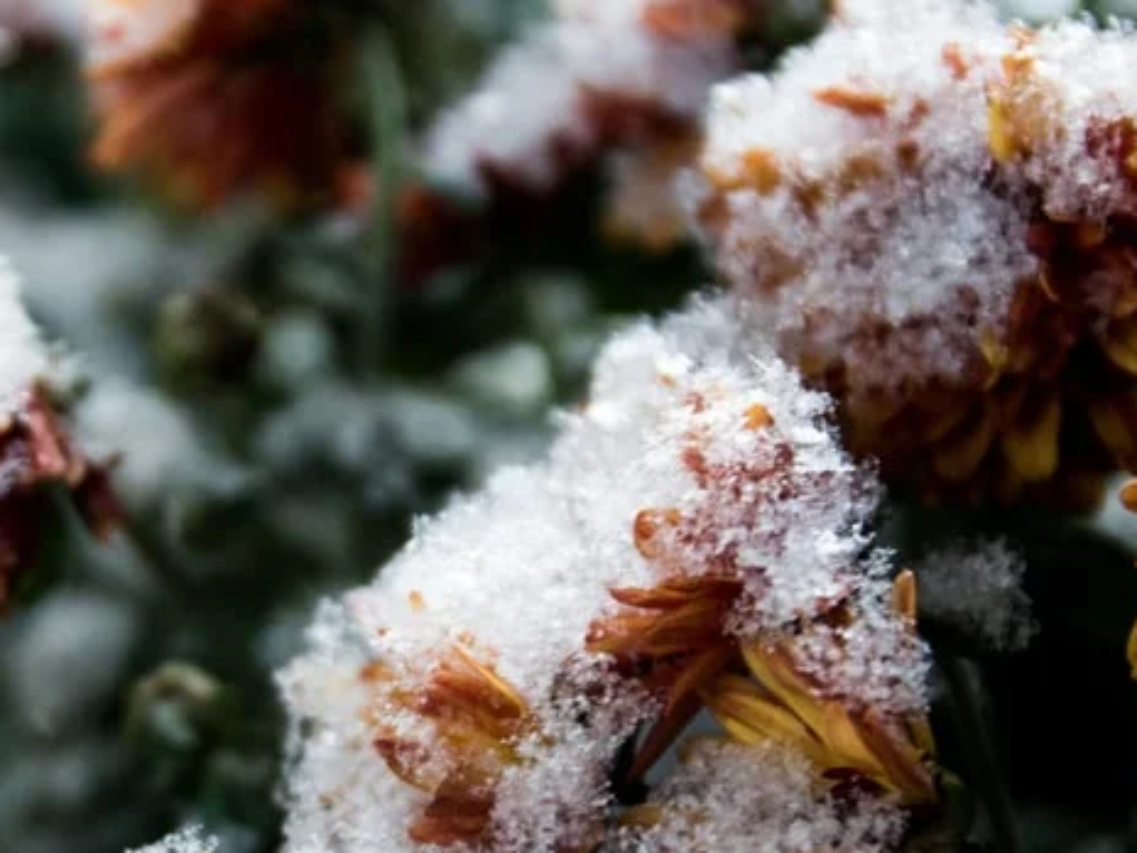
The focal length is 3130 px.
1. For my lab report, what is the width of the green stem at 385,185? Tell me briefly.
I'd put it at 0.1 inches.
